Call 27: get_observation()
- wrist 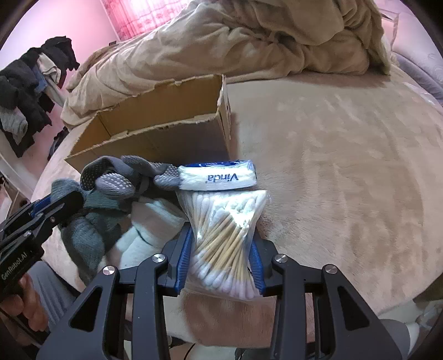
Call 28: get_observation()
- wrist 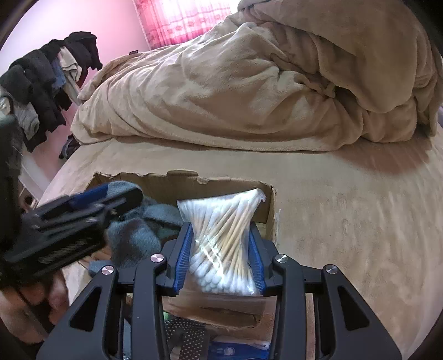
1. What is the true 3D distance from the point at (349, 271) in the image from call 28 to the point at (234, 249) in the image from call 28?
6.0 in.
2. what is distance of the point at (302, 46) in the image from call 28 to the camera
7.5 in.
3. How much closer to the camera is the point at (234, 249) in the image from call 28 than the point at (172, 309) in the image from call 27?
1.2 in.
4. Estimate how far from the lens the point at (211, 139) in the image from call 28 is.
12.0 in.
